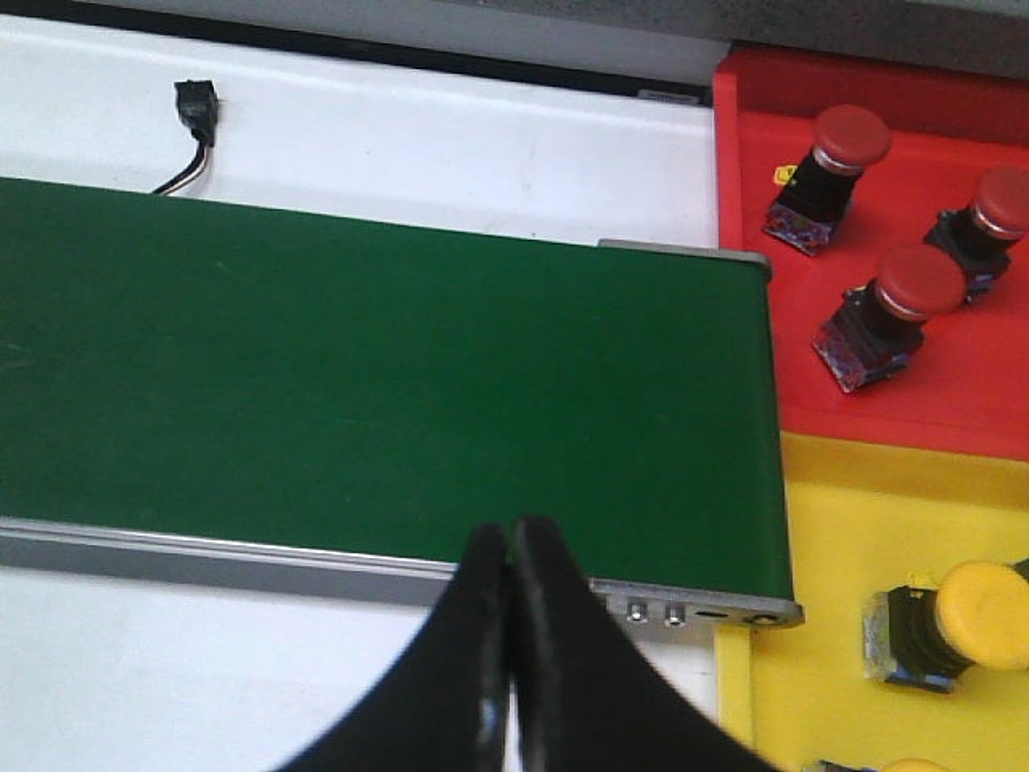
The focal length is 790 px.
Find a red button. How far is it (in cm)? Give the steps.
Position in the image: (852, 135)
Edge pixels: (814, 128), (889, 143)
Size in the image = √((889 − 814)² + (143 − 128)²) = 76 px
Real size ≈ 3.6 cm
Depth = focal length × real size ÷ size in the image = 790 × 3.6 ÷ 76 = 37.4 cm
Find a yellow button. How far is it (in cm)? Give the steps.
Position in the image: (984, 595)
Edge pixels: (982, 562), (982, 665)
Size in the image = 665 − 562 = 103 px
Real size ≈ 3.6 cm
Depth = focal length × real size ÷ size in the image = 790 × 3.6 ÷ 103 = 27.6 cm
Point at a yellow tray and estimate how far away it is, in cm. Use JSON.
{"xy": [885, 515], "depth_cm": 37.1}
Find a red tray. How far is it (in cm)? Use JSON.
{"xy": [959, 401], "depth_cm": 40.3}
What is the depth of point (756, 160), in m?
0.478
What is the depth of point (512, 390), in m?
0.316
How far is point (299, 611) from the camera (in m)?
0.337
